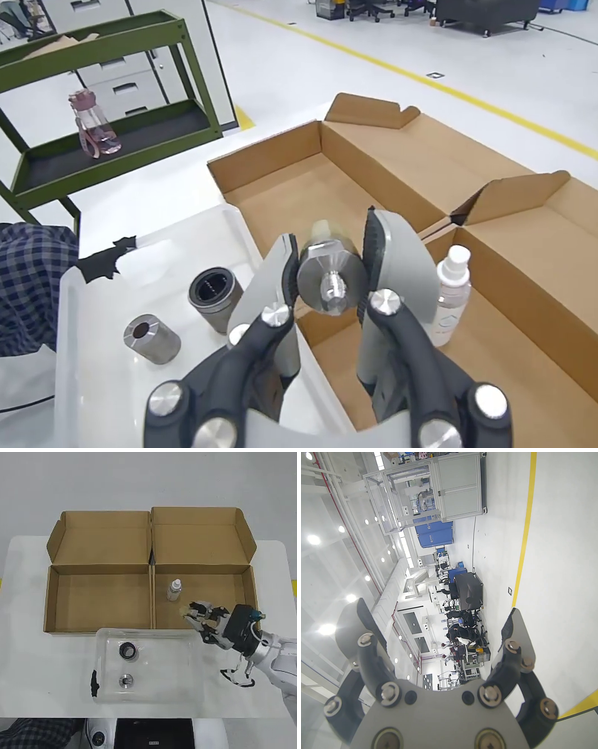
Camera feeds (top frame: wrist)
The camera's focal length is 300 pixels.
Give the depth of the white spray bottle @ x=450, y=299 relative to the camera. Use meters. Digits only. 0.247
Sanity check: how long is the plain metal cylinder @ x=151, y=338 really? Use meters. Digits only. 0.060
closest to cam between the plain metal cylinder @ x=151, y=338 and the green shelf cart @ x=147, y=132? plain metal cylinder
